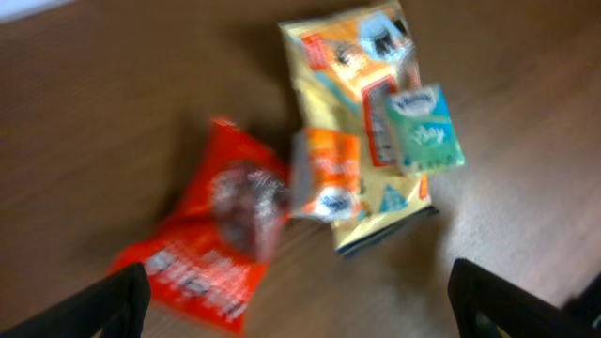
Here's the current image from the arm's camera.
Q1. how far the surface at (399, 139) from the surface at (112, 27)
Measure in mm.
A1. 256 millimeters.

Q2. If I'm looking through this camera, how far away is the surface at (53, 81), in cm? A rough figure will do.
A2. 24 centimeters.

